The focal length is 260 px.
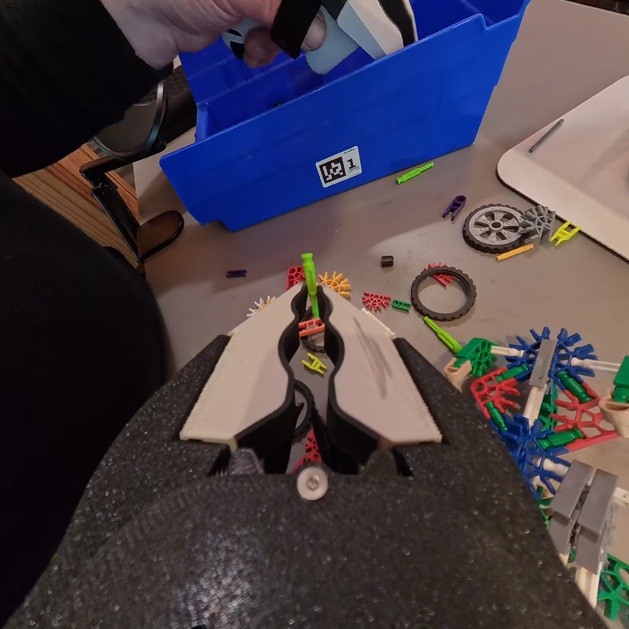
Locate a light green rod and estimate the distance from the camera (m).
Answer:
[309,272], 0.136 m

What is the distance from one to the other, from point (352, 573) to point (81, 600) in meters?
0.040

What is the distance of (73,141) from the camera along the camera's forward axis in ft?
0.869

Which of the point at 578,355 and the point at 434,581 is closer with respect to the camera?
the point at 434,581

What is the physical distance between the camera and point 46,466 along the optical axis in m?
0.150

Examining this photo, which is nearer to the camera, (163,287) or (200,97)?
(163,287)

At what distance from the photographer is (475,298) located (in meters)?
0.198

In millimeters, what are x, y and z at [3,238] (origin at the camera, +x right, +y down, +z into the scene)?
(-200, -49, 170)

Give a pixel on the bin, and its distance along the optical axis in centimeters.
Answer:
[306,136], 21.7 centimeters

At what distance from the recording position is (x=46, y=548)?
14.4cm

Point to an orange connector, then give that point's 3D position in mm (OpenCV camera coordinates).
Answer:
[311, 326], at (-2, 10, 220)

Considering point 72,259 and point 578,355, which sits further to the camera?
point 72,259

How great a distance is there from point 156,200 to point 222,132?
24.0cm

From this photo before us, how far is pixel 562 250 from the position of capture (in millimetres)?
194

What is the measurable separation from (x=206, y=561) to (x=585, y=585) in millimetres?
143

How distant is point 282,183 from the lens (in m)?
0.256

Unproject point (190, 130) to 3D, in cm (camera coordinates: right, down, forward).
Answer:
(-20.8, -30.8, 44.1)

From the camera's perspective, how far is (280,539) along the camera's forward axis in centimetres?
4.4

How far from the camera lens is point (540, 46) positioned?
28.4 centimetres

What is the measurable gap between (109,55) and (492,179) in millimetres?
335
